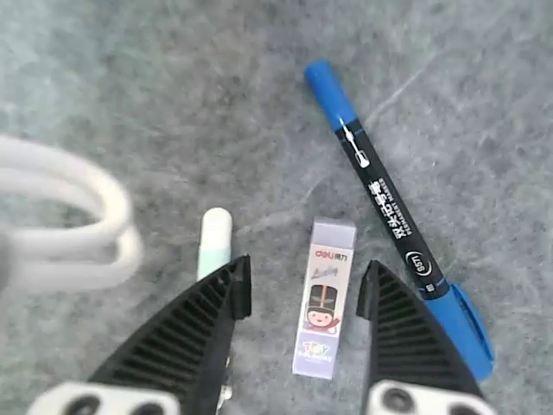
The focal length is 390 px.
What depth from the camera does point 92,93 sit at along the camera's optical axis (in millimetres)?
151

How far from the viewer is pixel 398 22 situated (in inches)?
5.85

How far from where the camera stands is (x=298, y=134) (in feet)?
0.495

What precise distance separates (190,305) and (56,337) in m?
0.090

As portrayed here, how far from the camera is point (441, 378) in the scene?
8.1cm

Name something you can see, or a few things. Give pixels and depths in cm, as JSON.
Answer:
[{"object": "blue marker", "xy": [393, 217], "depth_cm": 14.6}, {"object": "long pen", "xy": [214, 243], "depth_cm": 15.1}, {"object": "small eraser", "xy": [324, 298], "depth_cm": 14.5}]

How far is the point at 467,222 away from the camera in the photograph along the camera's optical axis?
0.508 ft

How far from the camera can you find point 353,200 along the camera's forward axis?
15.3 cm

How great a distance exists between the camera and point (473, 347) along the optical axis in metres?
0.149

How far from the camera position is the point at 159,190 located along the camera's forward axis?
15.3cm

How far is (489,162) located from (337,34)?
77 millimetres

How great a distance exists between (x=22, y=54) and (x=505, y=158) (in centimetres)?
19.2

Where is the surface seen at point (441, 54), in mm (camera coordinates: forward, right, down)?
(150, 60, -59)

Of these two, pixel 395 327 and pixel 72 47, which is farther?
pixel 72 47

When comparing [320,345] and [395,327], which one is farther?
[320,345]

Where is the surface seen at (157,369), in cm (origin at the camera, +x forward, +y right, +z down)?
(8.6, -2.8, 3.6)
